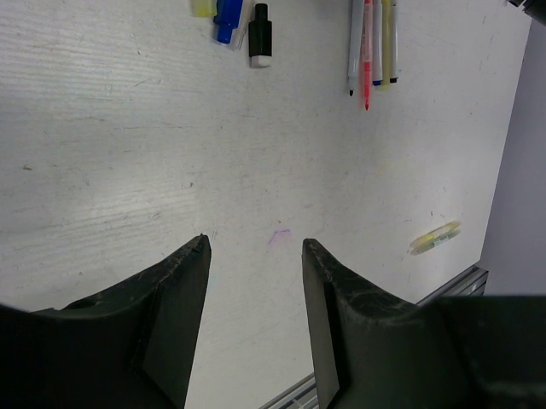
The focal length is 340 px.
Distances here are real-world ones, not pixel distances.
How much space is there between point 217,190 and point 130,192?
6.3 centimetres

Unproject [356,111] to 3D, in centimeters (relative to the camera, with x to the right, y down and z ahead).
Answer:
(8.8, -9.5, 33.0)

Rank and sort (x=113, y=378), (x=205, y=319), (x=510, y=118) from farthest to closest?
(x=510, y=118) → (x=205, y=319) → (x=113, y=378)

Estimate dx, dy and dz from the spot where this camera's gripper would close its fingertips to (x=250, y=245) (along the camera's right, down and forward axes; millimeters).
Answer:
(-8, 15, 133)

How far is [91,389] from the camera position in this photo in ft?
0.193

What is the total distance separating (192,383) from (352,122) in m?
0.279

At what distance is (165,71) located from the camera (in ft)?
0.669

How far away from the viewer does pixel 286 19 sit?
251 millimetres

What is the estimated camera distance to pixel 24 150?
0.552 ft

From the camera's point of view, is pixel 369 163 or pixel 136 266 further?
pixel 369 163

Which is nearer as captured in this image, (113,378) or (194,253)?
(113,378)

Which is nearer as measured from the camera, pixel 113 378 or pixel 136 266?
pixel 113 378

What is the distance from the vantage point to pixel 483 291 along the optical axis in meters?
0.771

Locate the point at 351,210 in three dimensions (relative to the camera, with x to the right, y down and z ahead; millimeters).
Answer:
(92, 2, 364)

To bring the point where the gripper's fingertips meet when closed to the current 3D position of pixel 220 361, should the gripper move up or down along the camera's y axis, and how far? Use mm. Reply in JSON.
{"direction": "down", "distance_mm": 119}

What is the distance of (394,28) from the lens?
32.6 centimetres

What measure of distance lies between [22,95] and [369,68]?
278 millimetres

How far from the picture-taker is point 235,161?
252mm

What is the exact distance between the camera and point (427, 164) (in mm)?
454

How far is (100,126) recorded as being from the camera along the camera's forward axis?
0.188 m

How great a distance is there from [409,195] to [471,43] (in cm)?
22.9

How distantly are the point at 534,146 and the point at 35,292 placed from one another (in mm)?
798

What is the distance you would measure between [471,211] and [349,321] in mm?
652

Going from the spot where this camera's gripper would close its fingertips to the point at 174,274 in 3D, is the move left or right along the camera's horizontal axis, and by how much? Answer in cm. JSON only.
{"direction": "left", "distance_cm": 2.2}

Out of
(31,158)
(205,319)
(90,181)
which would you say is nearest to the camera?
(31,158)

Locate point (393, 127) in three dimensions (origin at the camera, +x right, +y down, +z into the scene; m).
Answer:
(0.144, -0.091, 0.379)

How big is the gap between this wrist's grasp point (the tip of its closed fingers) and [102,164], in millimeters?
109
